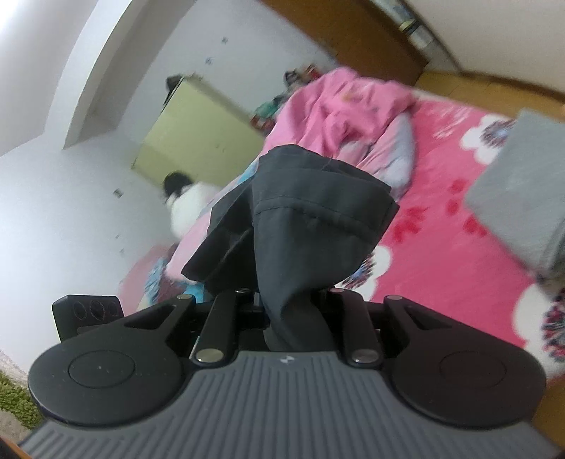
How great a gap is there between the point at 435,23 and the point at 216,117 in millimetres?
1816

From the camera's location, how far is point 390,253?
2.164 feet

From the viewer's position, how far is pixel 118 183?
6.661 ft

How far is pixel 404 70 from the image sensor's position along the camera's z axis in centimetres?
192.8

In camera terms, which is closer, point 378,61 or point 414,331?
point 414,331

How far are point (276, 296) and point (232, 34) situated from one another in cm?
258.4

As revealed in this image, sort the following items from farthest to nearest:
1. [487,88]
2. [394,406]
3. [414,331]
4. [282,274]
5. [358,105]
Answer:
[487,88]
[358,105]
[282,274]
[414,331]
[394,406]

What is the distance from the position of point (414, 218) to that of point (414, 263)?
0.461 ft

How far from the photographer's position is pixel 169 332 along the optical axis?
0.062 meters

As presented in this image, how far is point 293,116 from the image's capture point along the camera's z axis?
38.86 inches

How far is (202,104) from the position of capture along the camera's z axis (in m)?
1.964

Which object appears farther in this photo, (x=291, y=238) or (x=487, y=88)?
(x=487, y=88)

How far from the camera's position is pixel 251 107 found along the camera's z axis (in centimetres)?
233.6

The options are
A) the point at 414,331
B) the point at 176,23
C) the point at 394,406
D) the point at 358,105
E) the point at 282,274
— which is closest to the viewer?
the point at 394,406

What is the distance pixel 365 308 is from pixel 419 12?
187.3 cm

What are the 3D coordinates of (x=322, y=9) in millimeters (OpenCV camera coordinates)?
(301, -1693, 1608)

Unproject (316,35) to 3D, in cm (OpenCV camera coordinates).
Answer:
(25.4, -145.6, 170.5)

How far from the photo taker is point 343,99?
3.043ft

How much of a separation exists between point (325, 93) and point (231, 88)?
1550mm

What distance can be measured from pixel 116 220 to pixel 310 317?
7.163 feet

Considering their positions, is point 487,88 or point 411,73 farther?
point 411,73

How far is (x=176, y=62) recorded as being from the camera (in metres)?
2.055

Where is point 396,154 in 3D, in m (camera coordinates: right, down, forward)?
(0.358, -0.205, 0.775)
